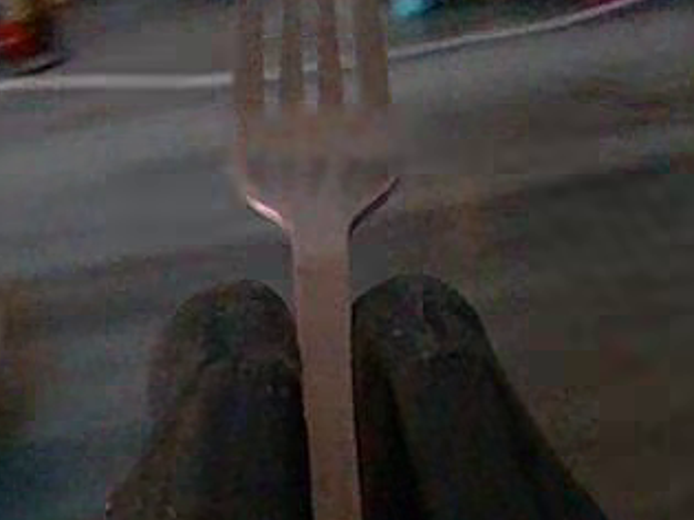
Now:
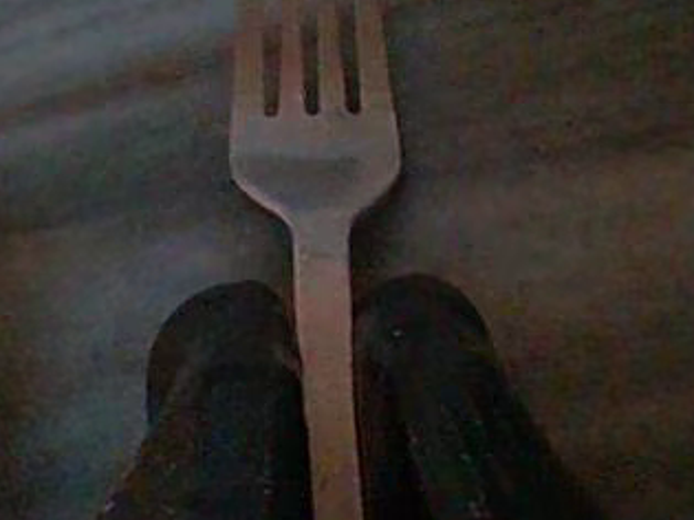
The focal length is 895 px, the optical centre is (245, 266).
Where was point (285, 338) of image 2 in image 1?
on the gripper
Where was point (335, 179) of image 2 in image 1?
moved
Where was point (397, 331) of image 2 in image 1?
on the gripper
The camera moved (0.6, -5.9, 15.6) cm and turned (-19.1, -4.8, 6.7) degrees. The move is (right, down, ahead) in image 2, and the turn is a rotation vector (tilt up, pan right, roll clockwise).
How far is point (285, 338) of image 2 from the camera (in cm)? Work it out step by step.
Same point in image 1: it moves with the camera, so can't triangulate
Depth ~ 9.5 cm
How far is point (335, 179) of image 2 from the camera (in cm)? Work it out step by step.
Same point in image 1: it moved, so can't triangulate
Depth ~ 12.7 cm
